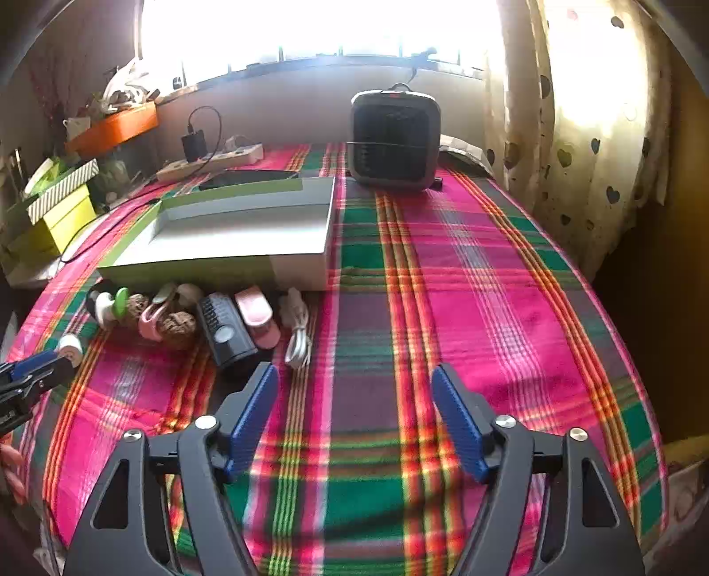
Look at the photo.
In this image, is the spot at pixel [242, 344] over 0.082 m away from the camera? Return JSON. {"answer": true}
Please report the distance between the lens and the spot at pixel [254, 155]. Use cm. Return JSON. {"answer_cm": 47.1}
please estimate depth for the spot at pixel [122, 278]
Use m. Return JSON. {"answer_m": 0.194}
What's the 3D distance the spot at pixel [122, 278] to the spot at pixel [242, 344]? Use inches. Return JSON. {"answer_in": 6.8}
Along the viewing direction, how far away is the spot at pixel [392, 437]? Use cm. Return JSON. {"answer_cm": 12.9}
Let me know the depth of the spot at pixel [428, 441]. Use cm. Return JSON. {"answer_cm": 12.6}
